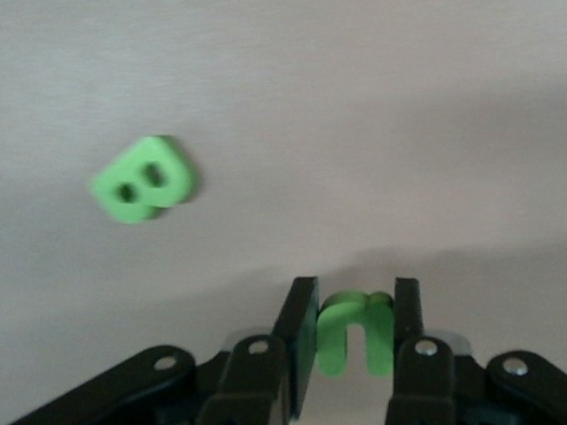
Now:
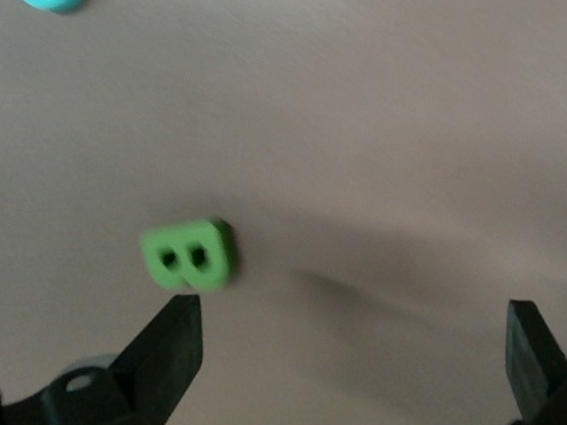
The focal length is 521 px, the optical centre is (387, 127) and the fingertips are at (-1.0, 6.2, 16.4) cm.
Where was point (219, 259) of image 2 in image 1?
[176, 168]
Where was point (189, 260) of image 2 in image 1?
[146, 184]
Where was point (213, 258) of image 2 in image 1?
[169, 169]
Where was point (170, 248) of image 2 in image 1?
[123, 182]
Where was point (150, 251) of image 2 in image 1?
[102, 193]
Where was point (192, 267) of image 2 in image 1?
[151, 189]
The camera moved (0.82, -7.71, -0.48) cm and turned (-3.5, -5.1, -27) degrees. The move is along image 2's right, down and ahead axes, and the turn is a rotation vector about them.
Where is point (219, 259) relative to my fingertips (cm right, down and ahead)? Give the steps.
In image 1: (176, 168)
Lens distortion: small
Corrected for the turn = (176, 168) rotated by (3.5, 5.1, 27) degrees = (238, 50)
Parallax in y = 50 - 259 = -209 px
Pixels from centre = 50 - 127 = -77 px
Depth = (focal length × move down - pixels from centre × move ahead) / parallax = (521 × (-7.71) - (-77) × (-0.48)) / (-209) = (-4016.91 - 36.96) / (-209) = -4053.87 / (-209) = 19.4 cm
Right of the camera = (x - centre x) × depth / focal length = (219 - 387) × 19.4 / 521 = -6.3 cm
Down from the camera = (y - centre y) × depth / focal length = (259 - 127) × 19.4 / 521 = 4.9 cm
Offset = (right, down, depth) - fingertips = (-6.3, 4.9, 19.4) - (-1.0, 6.2, 16.4) = (-5.3, -1.3, 3.0) cm
Would the fingertips close on that exact spot? no
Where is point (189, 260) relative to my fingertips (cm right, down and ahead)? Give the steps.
In image 1: (146, 184)
Lens distortion: small
Corrected for the turn = (146, 184) rotated by (3.5, 5.1, 27) degrees = (206, 51)
Parallax in y = 51 - 260 = -209 px
Pixels from centre = 51 - 127 = -76 px
Depth = (focal length × move down - pixels from centre × move ahead) / parallax = (521 × (-7.71) - (-76) × (-0.48)) / (-209) = (-4016.91 - 36.48) / (-209) = -4053.39 / (-209) = 19.4 cm
Right of the camera = (x - centre x) × depth / focal length = (189 - 387) × 19.4 / 521 = -7.4 cm
Down from the camera = (y - centre y) × depth / focal length = (260 - 127) × 19.4 / 521 = 5.0 cm
Offset = (right, down, depth) - fingertips = (-7.4, 5.0, 19.4) - (-1.0, 6.2, 16.4) = (-6.4, -1.2, 3.0) cm
Would the fingertips close on that exact spot? no
